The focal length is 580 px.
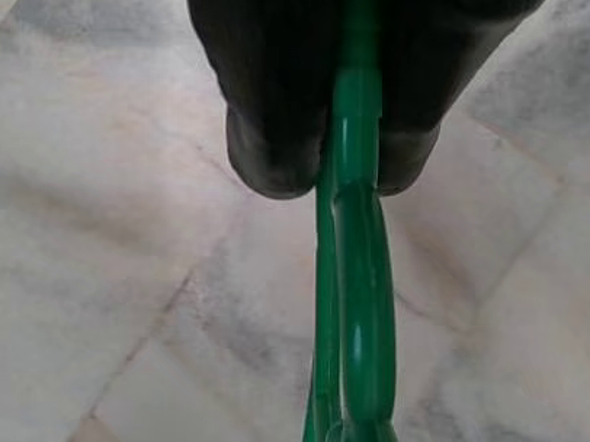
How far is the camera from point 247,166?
8.5 centimetres

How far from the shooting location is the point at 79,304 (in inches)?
24.15

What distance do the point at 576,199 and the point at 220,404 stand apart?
44.0 centimetres

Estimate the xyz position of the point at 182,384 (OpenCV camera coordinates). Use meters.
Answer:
(-0.122, 0.177, 0.618)

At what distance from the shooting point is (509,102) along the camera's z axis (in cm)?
61.1

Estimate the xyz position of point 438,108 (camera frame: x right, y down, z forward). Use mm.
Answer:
(17, -13, 70)

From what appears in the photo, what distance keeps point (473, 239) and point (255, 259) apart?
9.17 inches

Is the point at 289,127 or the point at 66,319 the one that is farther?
the point at 66,319

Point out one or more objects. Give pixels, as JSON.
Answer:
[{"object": "green hanger", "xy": [359, 365]}]

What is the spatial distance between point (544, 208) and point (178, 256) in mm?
392

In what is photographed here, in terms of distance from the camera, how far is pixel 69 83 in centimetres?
60.6

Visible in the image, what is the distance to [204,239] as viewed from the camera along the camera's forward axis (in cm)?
61.4

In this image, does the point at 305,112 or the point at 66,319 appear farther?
the point at 66,319

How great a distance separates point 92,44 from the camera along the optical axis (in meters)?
0.605

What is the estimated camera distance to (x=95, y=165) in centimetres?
60.9

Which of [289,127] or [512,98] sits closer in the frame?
[289,127]

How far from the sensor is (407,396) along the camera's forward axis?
2.054 feet

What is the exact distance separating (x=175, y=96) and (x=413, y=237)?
291 mm
